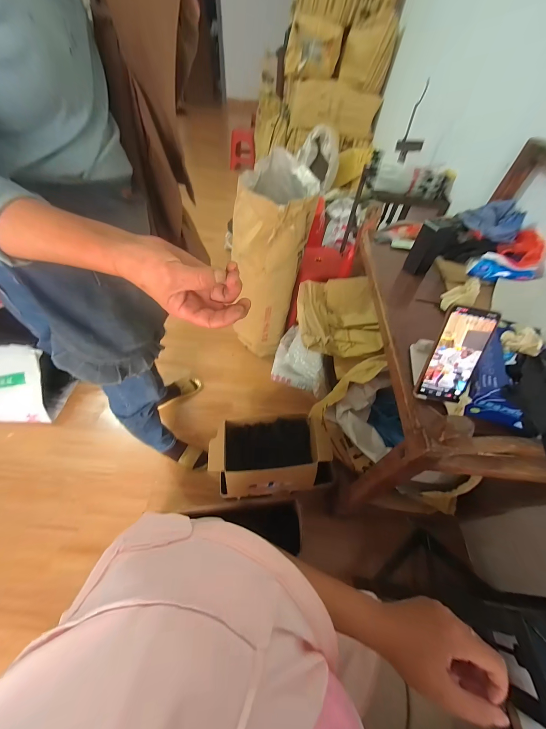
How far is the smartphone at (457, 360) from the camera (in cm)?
44.2
